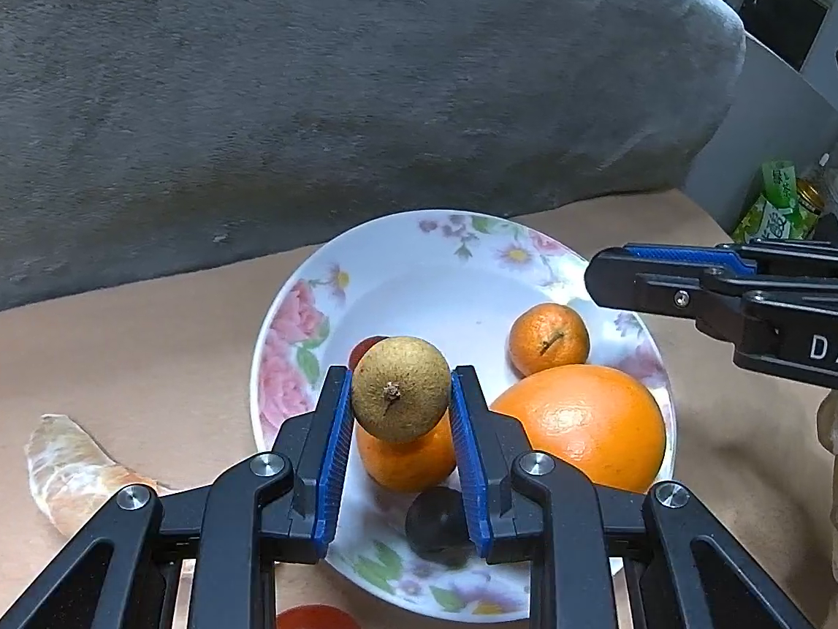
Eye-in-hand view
Edge to edge, the small brown round fruit at (400, 390) spans 0.024 m.
Of the small brown round fruit at (400, 390) and the plate at (445, 277), the lower depth value goes to the small brown round fruit.
